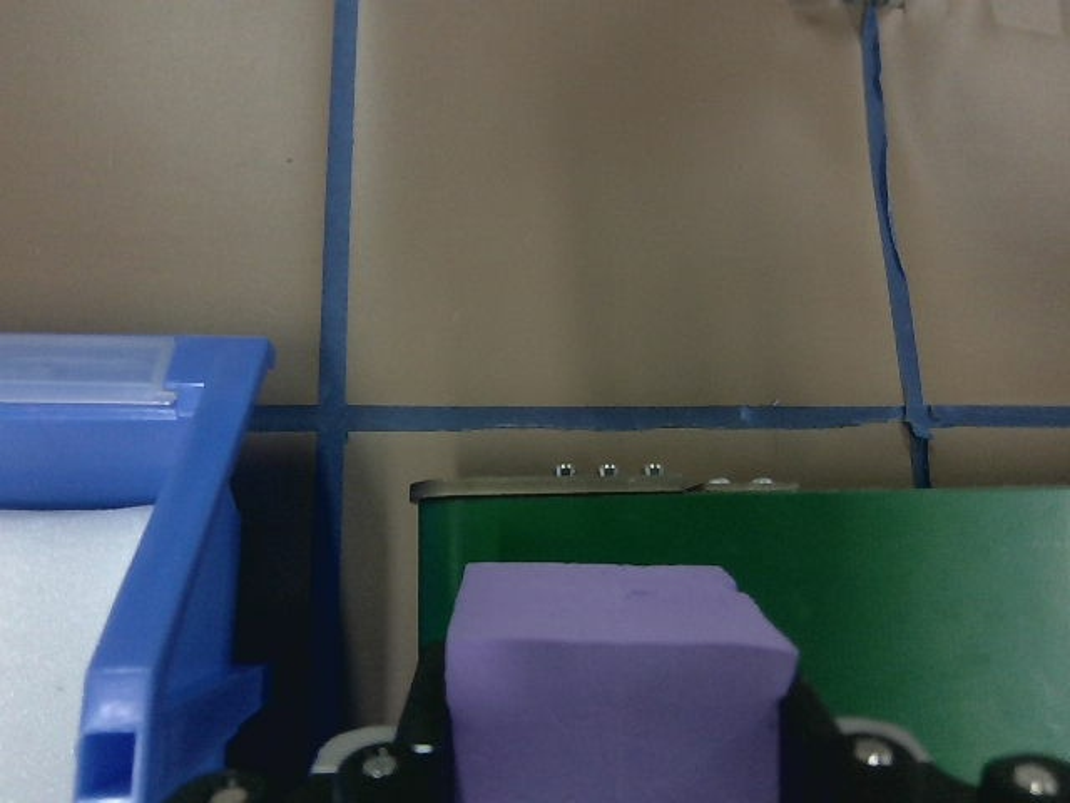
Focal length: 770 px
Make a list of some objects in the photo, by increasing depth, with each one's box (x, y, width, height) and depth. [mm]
blue plastic bin: [0, 335, 273, 468]; 216 mm
green box: [413, 483, 657, 298]; 239 mm

